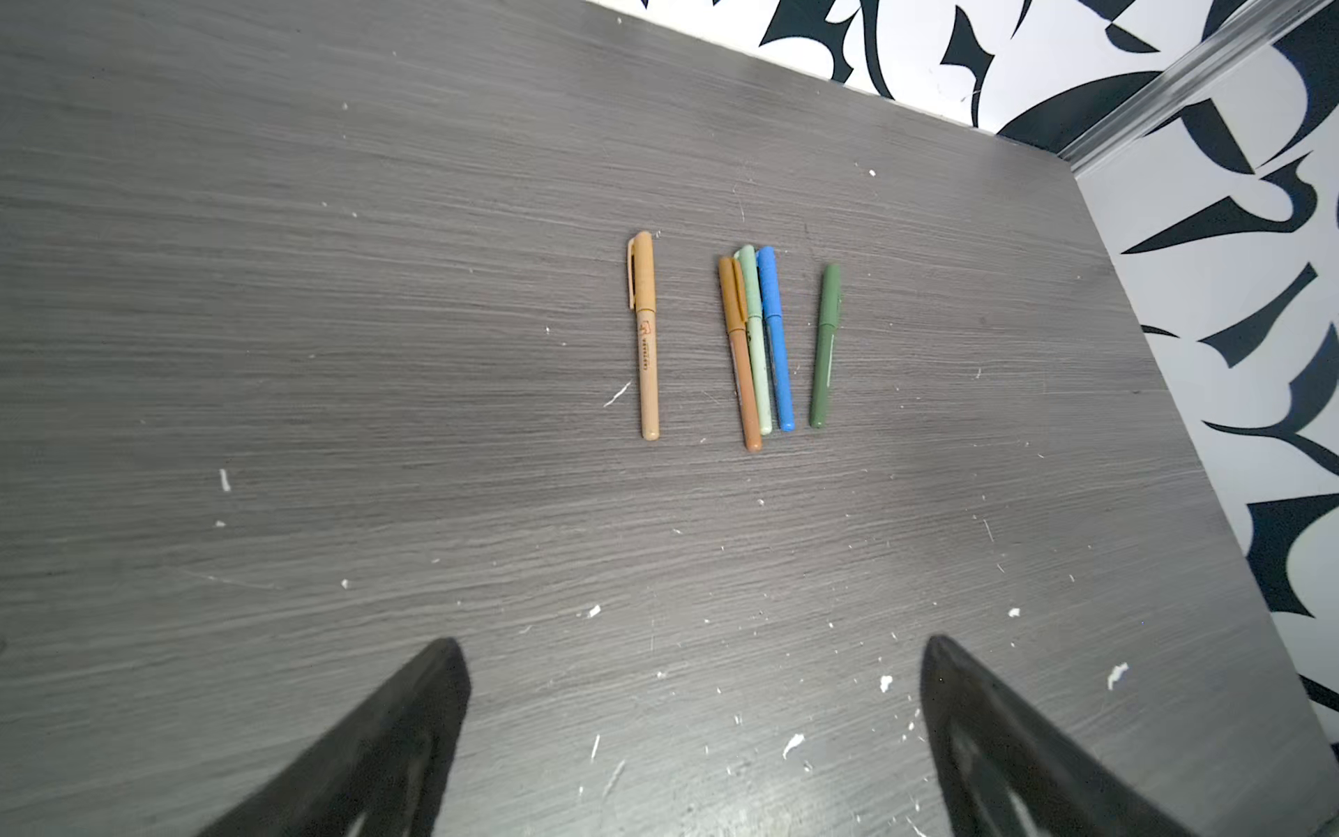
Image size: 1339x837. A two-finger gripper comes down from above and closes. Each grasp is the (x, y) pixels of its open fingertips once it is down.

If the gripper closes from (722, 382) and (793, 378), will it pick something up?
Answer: Yes

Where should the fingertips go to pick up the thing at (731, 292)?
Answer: [[707, 330], [792, 354]]

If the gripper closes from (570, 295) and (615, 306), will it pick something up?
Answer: No

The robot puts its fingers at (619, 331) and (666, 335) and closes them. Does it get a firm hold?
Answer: Yes

